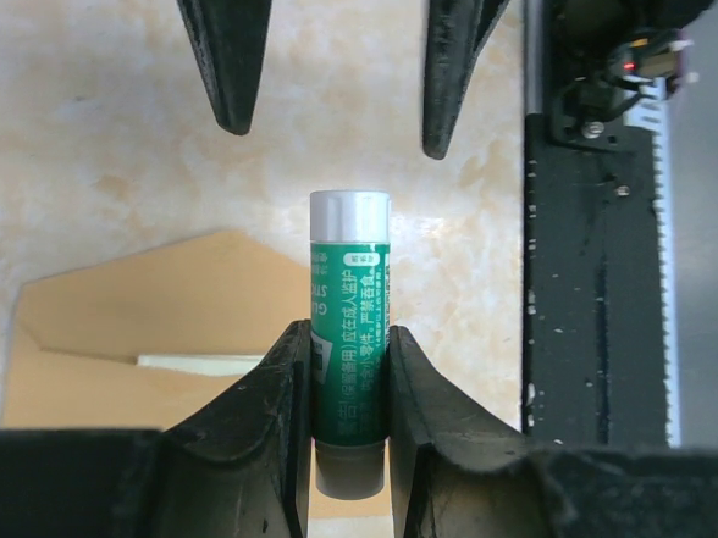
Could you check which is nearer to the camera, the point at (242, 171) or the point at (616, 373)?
the point at (242, 171)
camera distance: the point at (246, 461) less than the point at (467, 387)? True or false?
true
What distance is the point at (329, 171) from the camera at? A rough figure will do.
350 mm
